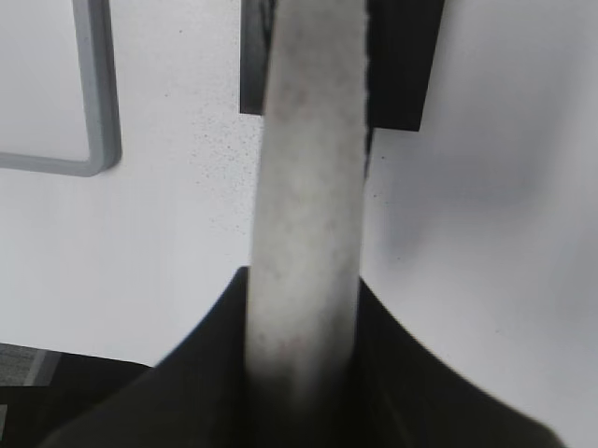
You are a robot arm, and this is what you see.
Q: need distance the spot at pixel column 415, row 231 to the spot at pixel column 420, row 104
In millimetres, please. Answer in JSON.
A: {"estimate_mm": 61}
Q: Say which is more distant from the camera: the spot at pixel column 95, row 54 or the spot at pixel column 376, row 265. Answer in JSON.
A: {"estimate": "spot at pixel column 376, row 265"}
Q: Could you estimate how far the spot at pixel column 287, row 329 is from the camera? In millimetres, please. Answer in JSON.
A: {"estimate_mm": 86}
Q: Could you check if the spot at pixel column 420, row 104 is closer to the camera than 80 mm? Answer in JSON.
A: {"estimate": false}
